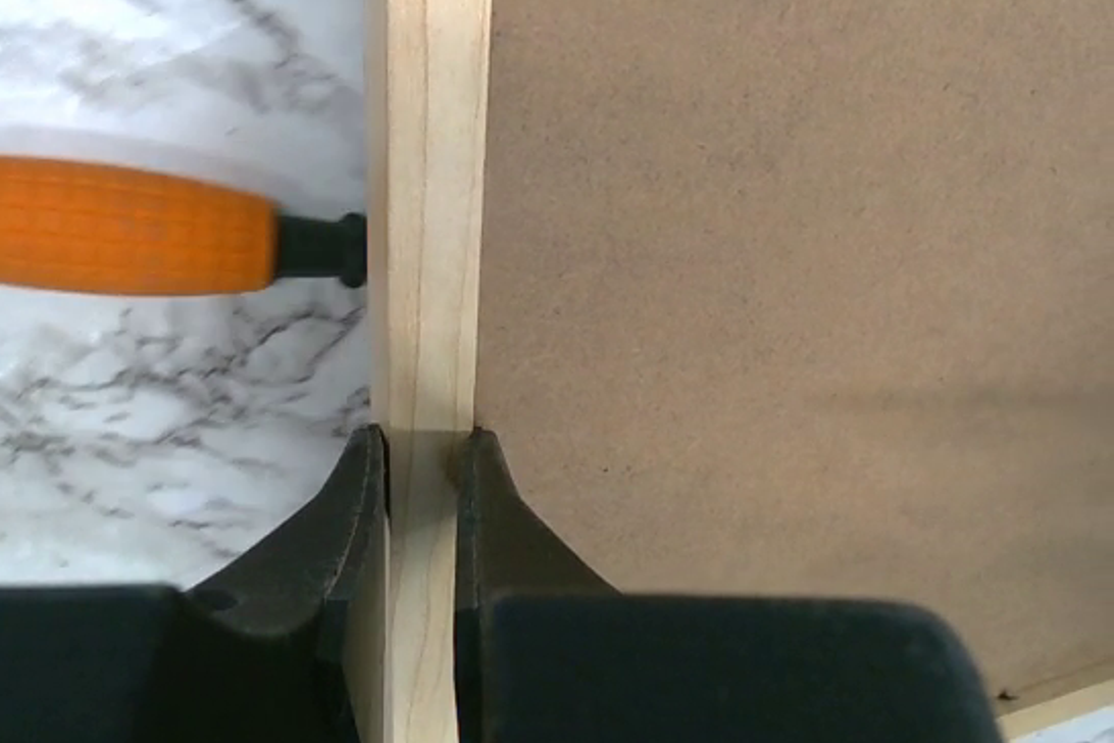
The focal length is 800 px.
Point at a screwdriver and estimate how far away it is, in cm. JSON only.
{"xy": [56, 225], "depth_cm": 15.3}
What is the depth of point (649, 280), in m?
0.174
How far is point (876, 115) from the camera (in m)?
0.179
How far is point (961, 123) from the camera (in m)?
0.187
